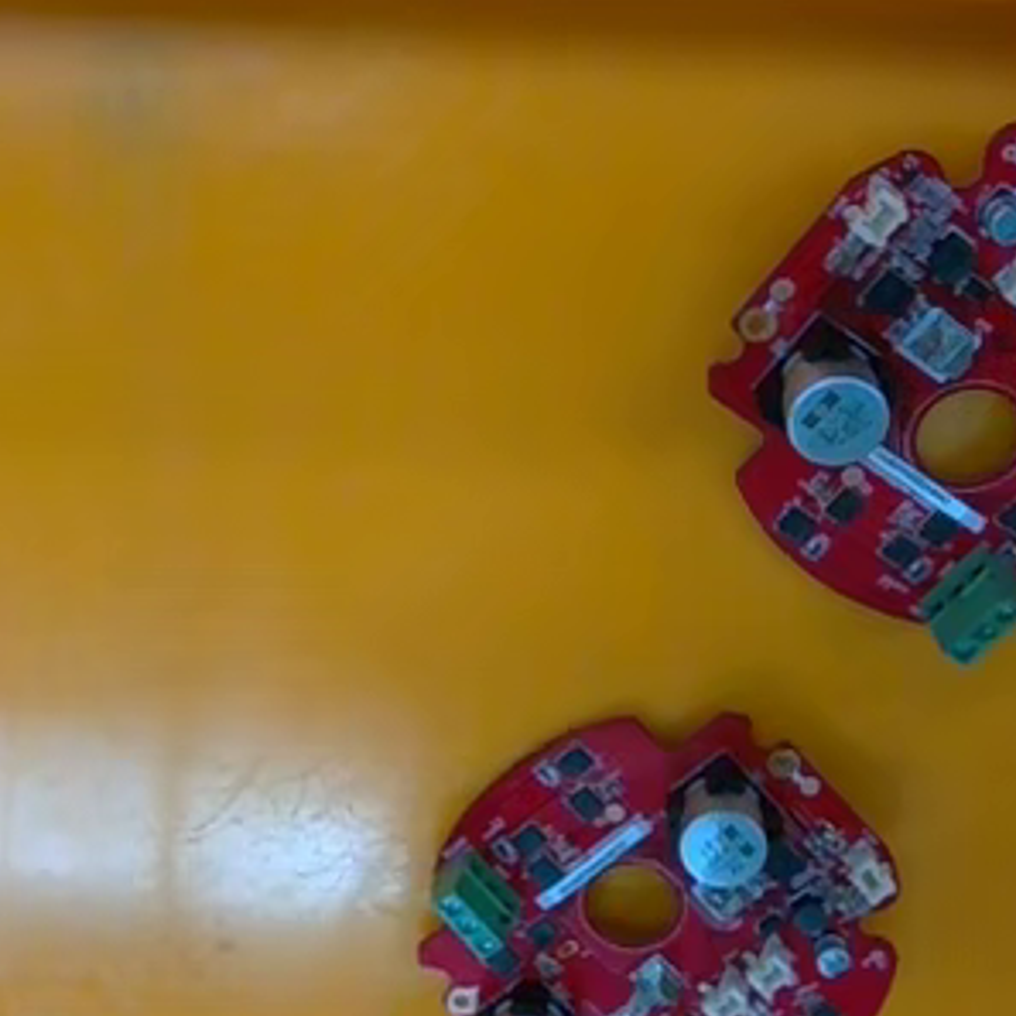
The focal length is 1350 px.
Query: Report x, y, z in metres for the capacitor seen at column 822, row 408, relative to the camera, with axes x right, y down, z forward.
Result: (0.053, -0.013, 0.209)
